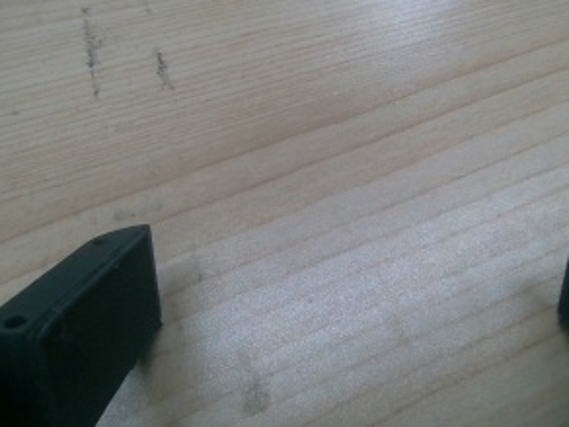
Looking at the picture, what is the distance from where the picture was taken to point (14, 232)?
0.374 ft

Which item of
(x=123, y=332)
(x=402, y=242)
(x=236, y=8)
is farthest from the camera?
(x=236, y=8)

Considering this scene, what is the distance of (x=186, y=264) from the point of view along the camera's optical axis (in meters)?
0.107

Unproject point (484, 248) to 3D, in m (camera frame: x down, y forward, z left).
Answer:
(0.009, 0.103, -0.050)

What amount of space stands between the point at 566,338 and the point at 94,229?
4.64 inches

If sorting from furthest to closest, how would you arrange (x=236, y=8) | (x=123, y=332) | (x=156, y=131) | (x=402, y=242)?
(x=236, y=8)
(x=156, y=131)
(x=402, y=242)
(x=123, y=332)

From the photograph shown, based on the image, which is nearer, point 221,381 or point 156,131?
point 221,381

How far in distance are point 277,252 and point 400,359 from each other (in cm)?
3.8

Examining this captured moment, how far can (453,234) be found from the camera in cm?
10.5

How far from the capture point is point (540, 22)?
13.7cm

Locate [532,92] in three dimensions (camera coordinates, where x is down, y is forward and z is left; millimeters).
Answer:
(-37, 124, -76)

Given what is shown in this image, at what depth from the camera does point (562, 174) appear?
0.111 meters

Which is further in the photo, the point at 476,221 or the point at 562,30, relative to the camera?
the point at 562,30

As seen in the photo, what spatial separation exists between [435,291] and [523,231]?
0.096ft

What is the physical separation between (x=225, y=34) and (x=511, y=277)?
0.114 metres

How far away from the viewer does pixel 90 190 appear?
118 mm

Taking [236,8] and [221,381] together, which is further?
[236,8]

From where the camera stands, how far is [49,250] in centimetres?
11.1

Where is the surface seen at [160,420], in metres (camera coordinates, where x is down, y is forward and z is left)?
(0.044, 0.091, 0.026)

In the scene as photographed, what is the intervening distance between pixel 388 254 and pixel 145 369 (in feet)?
0.206

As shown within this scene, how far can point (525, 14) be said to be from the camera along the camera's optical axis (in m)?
0.138

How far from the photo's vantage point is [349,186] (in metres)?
0.113

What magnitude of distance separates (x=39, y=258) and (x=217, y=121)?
0.059 metres
